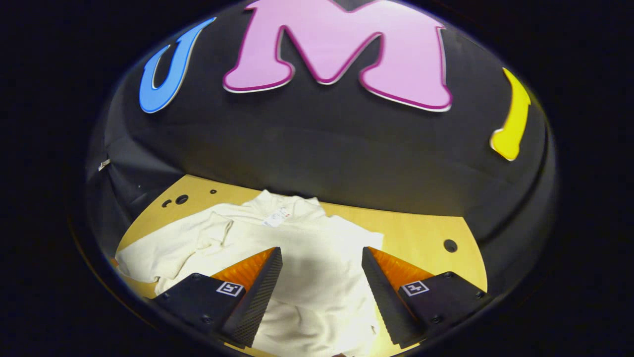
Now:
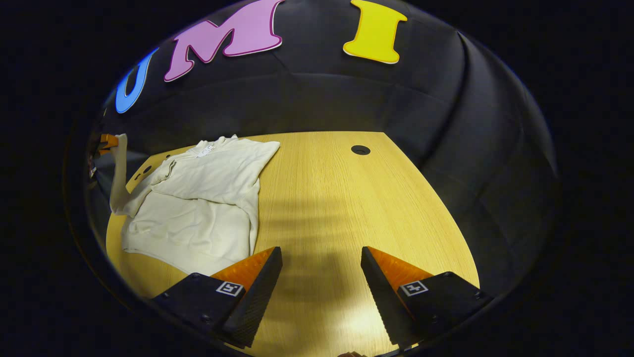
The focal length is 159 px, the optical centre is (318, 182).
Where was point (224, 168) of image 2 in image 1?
[324, 268]
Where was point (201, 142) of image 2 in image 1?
[265, 192]
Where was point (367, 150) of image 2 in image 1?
[455, 247]
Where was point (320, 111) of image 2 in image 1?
[431, 198]
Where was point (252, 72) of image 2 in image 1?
[393, 135]
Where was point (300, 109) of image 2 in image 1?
[415, 194]
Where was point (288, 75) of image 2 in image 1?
[429, 155]
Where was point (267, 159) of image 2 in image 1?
hidden
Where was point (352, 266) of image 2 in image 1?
out of view
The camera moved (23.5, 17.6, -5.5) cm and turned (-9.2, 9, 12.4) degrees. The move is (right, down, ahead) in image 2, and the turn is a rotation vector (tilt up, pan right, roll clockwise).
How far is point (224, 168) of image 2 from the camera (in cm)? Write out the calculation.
Same point in image 1: (324, 268)
Lens distortion: too large to triangulate
Depth by eye ≈ 34.0 cm
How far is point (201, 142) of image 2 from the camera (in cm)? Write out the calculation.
Same point in image 1: (265, 192)
Lens distortion: too large to triangulate
Depth by eye ≈ 45.4 cm
